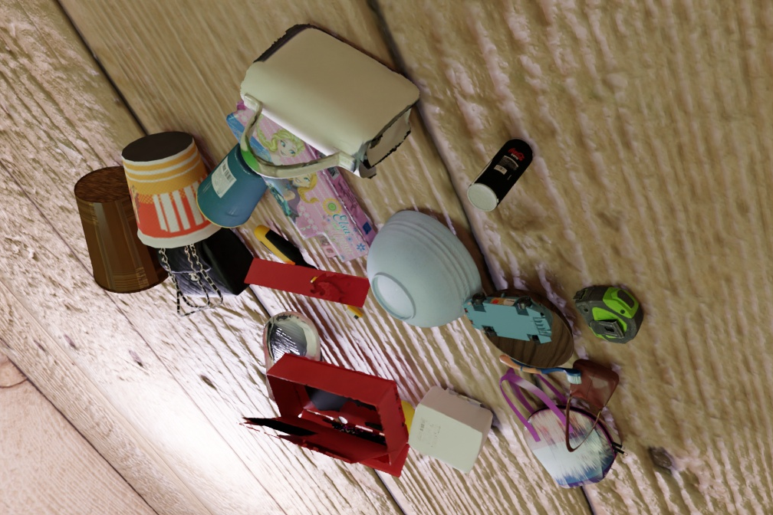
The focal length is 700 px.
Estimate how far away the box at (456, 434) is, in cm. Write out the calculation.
Opposite edges: (414, 411), (484, 443)
Physical span ≈ 11.4 cm
Span in the image = √((484 - 414)² + (443 - 411)²) = 77 px
Depth = focal length · physical span / span in the image = 700 · 11.4 / 77 = 103.6 cm
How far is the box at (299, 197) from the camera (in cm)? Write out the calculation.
Opposite edges: (240, 101), (347, 261)
Physical span ≈ 23.0 cm
Span in the image = √((347 - 240)² + (261 - 101)²) = 192 px
Depth = focal length · physical span / span in the image = 700 · 23.0 / 192 = 83.9 cm
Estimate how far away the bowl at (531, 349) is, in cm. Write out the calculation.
Opposite edges: (486, 336), (573, 336)
Physical span ≈ 10.1 cm
Span in the image = 573 - 486 = 87 px
Depth = focal length · physical span / span in the image = 700 · 10.1 / 87 = 81.3 cm
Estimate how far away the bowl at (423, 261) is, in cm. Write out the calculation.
Opposite edges: (422, 212), (422, 327)
Physical span ≈ 13.5 cm
Span in the image = 327 - 212 = 115 px
Depth = focal length · physical span / span in the image = 700 · 13.5 / 115 = 82.2 cm
